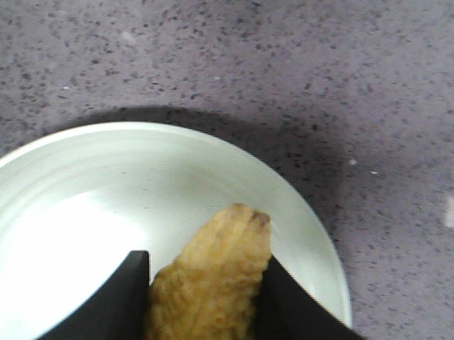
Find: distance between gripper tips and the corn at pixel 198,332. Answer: 3.3 centimetres
